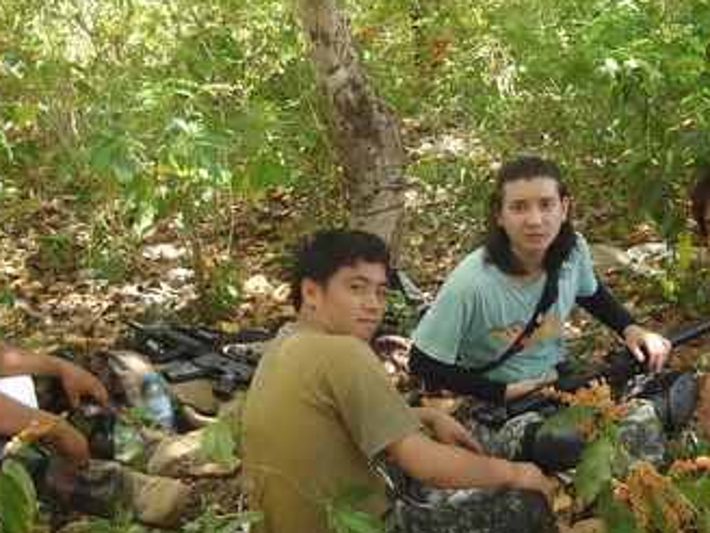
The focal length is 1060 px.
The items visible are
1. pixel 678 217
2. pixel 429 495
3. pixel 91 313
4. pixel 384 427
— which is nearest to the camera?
pixel 384 427

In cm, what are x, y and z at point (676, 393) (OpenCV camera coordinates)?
(118, 47, 383)

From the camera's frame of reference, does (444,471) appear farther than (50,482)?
No

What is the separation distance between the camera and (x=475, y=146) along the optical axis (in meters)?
6.54

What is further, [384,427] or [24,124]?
[24,124]

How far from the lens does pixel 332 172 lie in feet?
21.3

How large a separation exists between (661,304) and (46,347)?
10.3 ft

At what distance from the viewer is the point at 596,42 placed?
197 inches

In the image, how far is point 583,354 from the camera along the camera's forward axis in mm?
4966

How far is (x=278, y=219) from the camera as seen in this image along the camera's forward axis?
6991 mm

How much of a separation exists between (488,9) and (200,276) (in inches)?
128

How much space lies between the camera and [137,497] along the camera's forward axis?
12.7 feet

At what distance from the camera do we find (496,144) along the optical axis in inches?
246

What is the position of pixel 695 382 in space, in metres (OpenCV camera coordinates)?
(1.31, 0.45, 4.01)

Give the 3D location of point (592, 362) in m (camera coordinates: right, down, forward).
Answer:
(1.05, 0.43, 4.64)

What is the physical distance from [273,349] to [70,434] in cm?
119

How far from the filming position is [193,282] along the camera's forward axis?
622 cm

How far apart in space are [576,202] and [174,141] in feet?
8.33

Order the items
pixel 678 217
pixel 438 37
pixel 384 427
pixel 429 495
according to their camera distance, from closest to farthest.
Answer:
pixel 384 427
pixel 429 495
pixel 678 217
pixel 438 37

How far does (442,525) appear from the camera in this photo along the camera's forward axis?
3173mm

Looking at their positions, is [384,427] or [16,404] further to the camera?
[16,404]

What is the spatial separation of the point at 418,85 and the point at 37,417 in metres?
4.63

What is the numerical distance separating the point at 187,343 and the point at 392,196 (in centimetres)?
149
